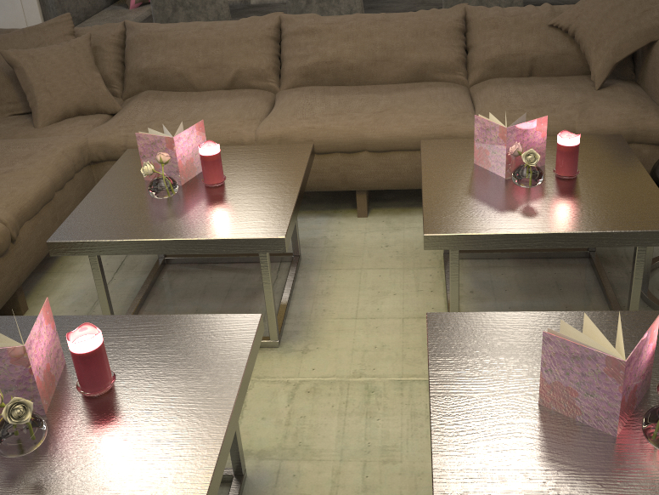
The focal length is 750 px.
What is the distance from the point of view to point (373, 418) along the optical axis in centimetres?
196

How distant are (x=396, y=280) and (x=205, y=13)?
196 centimetres

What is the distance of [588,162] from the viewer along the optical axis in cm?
225

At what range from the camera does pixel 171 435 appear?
137 centimetres

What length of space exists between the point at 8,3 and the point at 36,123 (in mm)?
1481

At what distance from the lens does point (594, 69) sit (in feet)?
9.24

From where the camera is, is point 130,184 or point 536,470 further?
point 130,184

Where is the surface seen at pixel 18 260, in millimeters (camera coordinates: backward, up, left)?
(-2365, -39, 967)

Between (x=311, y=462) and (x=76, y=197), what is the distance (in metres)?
1.45

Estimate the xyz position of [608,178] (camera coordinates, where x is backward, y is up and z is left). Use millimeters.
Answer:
(-2142, 199, -805)

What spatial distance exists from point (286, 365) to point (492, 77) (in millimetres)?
1565

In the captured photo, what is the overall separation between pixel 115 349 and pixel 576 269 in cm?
156

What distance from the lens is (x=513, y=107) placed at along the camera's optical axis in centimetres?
273

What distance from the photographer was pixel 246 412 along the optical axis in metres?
2.02

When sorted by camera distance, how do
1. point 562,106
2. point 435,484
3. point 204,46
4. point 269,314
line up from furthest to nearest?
point 204,46 → point 562,106 → point 269,314 → point 435,484

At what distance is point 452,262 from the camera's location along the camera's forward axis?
205 cm

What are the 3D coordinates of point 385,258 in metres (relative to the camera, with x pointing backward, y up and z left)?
(-2.65, -0.04, -0.20)

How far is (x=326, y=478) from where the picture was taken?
1.80m

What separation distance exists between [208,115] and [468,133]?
3.30 ft

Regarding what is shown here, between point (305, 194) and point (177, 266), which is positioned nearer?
point (177, 266)

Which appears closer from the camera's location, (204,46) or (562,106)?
(562,106)

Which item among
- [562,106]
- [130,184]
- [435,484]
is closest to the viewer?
[435,484]

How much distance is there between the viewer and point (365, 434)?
192 cm
